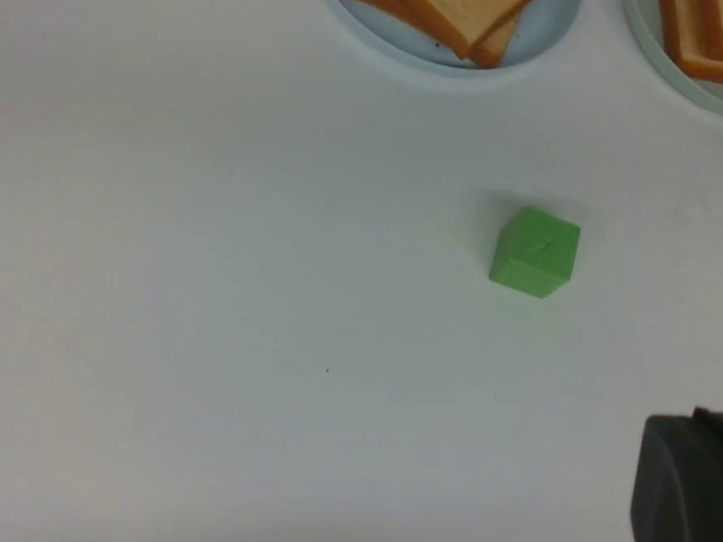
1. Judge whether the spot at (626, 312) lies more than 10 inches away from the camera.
Yes.
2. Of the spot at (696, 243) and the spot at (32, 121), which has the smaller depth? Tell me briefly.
the spot at (32, 121)
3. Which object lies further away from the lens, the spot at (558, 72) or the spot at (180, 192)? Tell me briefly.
The spot at (558, 72) is the more distant one.
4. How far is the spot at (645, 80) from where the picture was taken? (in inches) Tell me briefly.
Estimated at 19.4 inches.
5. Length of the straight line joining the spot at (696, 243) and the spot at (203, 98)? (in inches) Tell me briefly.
The distance is about 12.3 inches.
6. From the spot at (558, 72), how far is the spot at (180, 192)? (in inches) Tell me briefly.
About 10.1 inches.
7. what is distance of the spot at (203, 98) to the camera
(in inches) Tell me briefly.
It's 16.1 inches away.
